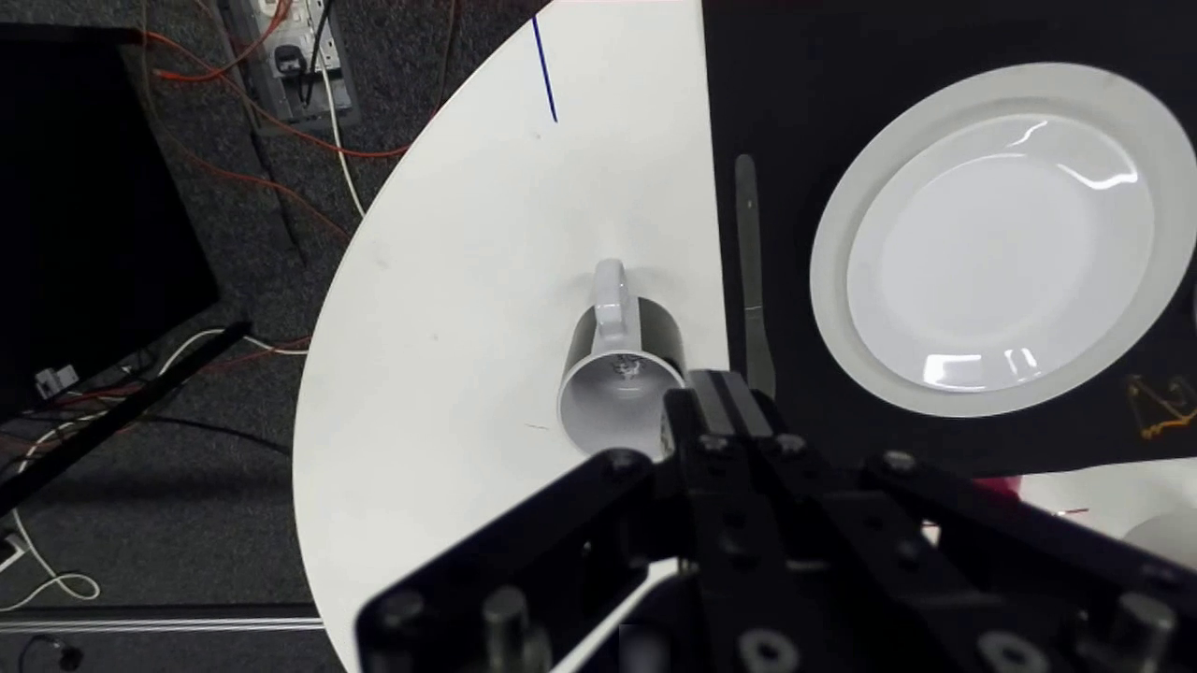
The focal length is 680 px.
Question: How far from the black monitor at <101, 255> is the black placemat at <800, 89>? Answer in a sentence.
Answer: distance from the black placemat at <800, 89> to the black monitor at <101, 255> is roughly 112.8 centimeters

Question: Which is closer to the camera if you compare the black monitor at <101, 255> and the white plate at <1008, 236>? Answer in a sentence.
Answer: Of the black monitor at <101, 255> and the white plate at <1008, 236>, nearest the camera position is the white plate.

